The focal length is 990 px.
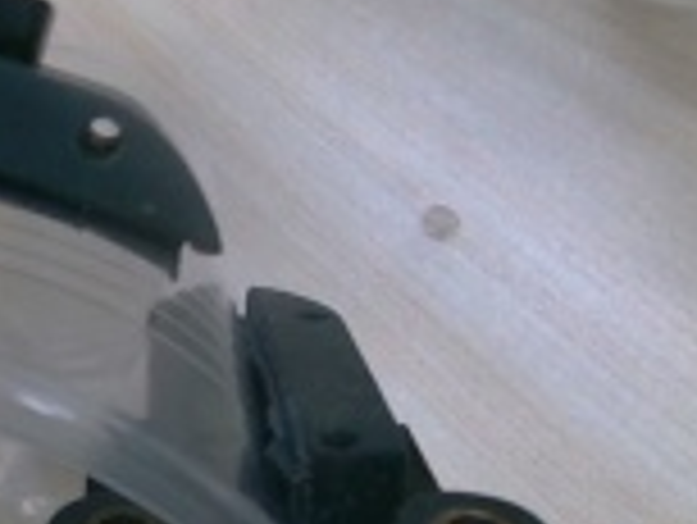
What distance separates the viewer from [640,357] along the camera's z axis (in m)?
0.16

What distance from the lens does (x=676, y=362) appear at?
0.16 meters

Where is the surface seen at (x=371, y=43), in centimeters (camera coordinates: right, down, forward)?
(0.3, -4.1, 19.3)

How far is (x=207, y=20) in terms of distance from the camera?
8.15 inches

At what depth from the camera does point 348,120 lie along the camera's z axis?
0.19 meters

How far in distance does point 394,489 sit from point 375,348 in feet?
0.29

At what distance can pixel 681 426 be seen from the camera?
153 millimetres

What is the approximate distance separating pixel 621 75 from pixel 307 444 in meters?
0.12

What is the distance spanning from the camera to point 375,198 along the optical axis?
180mm

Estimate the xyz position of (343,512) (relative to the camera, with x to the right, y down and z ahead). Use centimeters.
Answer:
(-0.1, 2.0, 7.9)

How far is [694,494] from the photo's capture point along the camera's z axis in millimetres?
149

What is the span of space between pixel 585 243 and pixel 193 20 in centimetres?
9.3

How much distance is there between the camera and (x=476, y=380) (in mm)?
163

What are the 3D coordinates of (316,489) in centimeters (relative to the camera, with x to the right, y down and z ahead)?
(-0.3, 1.8, 7.8)

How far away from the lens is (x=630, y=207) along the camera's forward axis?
0.17 meters
